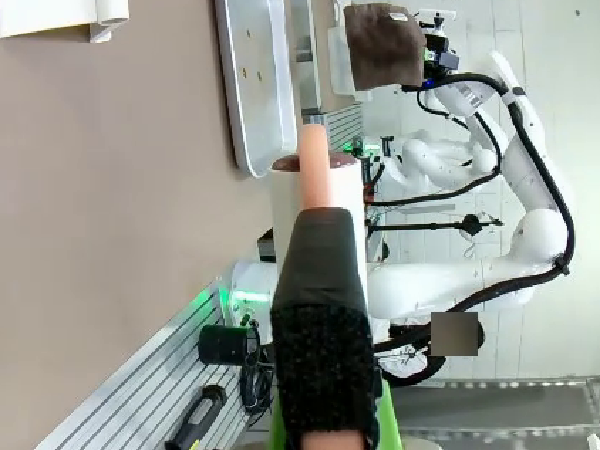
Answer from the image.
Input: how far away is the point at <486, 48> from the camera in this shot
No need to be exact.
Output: 3.4 m
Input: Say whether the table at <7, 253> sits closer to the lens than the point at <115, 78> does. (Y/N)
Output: Y
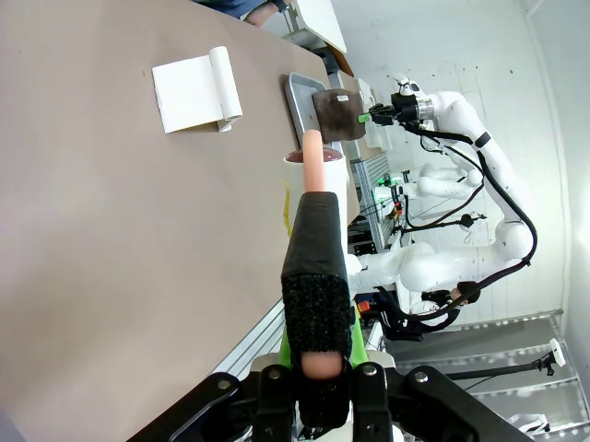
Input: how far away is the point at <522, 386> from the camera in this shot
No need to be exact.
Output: 2.5 m
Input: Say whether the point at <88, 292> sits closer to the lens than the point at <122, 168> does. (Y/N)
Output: Y
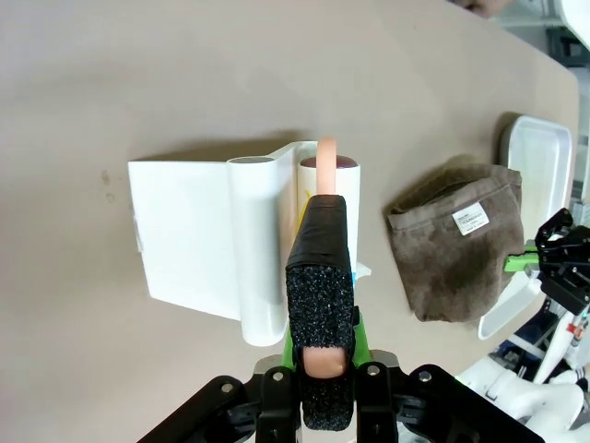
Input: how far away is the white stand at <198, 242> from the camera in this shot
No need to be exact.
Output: 0.2 m
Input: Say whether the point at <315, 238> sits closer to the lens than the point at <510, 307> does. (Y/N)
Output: Y
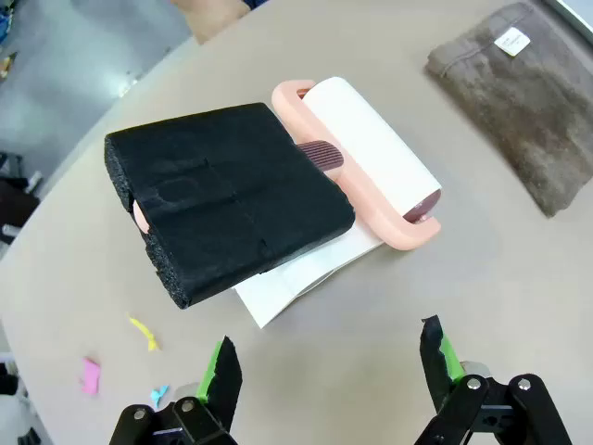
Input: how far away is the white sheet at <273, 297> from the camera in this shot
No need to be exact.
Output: 0.2 m
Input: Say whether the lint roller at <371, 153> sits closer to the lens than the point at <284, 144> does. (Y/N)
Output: N
